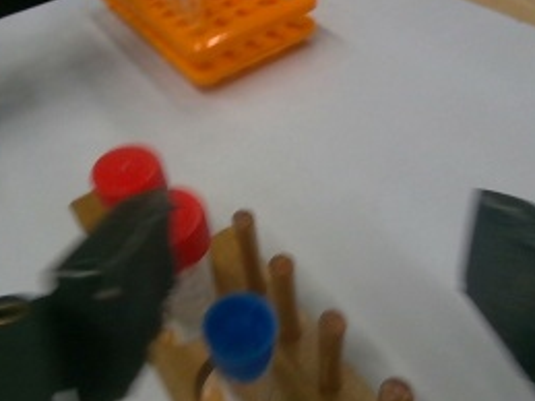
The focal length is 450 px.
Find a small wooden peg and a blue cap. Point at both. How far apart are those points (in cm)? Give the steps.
Small wooden peg: pixel (331, 323), depth: about 15.1 cm
Blue cap: pixel (240, 327), depth: about 9.9 cm
Difference across the image: about 3.0 cm
Depth difference = 15.1 - 9.9 = 5.2 cm
Straight-line distance = sqrt(difference across the image^2 + depth difference^2) = sqrt(3.0^2 + 5.2^2) = 6.0 cm
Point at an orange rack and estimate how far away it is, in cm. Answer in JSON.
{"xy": [248, 21], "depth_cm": 34.9}
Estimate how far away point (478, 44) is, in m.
0.376
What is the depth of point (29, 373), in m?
0.054
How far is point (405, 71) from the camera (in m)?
0.362
